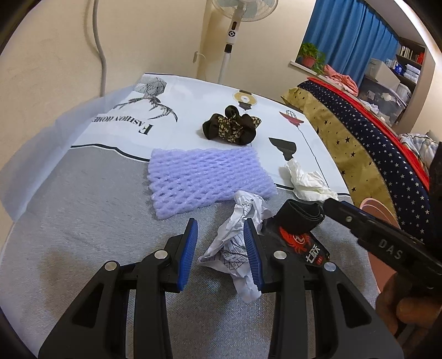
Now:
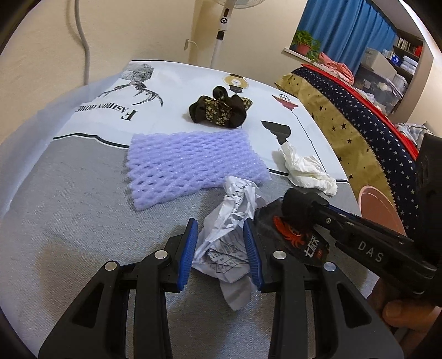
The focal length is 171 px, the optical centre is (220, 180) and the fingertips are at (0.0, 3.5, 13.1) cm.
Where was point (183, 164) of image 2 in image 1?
[199, 179]
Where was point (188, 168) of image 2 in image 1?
[204, 183]
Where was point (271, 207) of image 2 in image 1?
[277, 217]
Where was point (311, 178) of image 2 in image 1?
[314, 192]
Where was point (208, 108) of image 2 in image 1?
[221, 126]
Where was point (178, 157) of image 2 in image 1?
[195, 172]
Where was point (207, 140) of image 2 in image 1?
[221, 157]
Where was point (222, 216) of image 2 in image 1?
[232, 220]
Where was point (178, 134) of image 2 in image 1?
[194, 151]
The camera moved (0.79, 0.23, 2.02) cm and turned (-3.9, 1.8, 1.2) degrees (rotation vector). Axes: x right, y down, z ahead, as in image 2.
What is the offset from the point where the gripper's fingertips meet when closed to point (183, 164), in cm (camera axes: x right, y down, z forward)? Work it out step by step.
Same point in image 1: (199, 179)
Lens distortion: too large to triangulate
Depth by eye ≈ 15.8 cm
Right of the camera ≈ -3.6 cm
Down from the camera ≈ -1.5 cm
Offset = (right, down, depth) - fingertips = (-3.6, -1.5, 15.8) - (0.0, 3.5, 13.1) = (-3.6, -5.0, 2.7) cm
If I closed now, would that point be between the fingertips? no
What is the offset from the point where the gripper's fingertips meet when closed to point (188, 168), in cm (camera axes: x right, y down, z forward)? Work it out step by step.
Same point in image 1: (204, 183)
Lens distortion: too large to triangulate
Depth by eye ≈ 15.7 cm
Right of the camera ≈ -3.1 cm
Down from the camera ≈ -1.1 cm
Offset = (right, down, depth) - fingertips = (-3.1, -1.1, 15.7) - (0.0, 3.5, 13.1) = (-3.1, -4.6, 2.6) cm
If I closed now, would that point be between the fingertips? no
